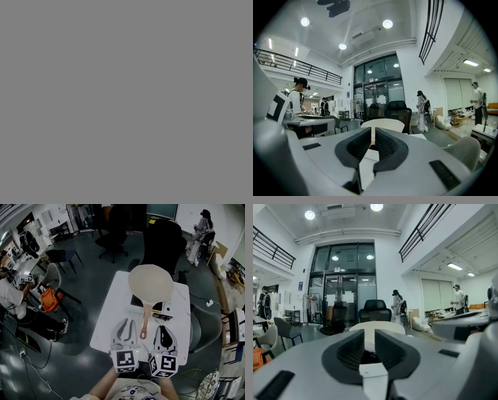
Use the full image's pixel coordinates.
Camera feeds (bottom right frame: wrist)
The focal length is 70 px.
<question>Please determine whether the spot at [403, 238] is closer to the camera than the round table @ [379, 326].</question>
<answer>No.</answer>
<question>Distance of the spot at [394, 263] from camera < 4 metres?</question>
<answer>Yes.</answer>
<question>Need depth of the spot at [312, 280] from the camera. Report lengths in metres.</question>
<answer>Approx. 2.988 metres.</answer>
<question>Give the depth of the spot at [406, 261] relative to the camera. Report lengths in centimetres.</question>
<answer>Approx. 273.7 centimetres.</answer>
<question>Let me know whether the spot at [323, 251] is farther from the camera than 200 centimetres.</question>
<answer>Yes.</answer>
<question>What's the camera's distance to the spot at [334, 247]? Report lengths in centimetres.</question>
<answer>Approx. 318.1 centimetres.</answer>
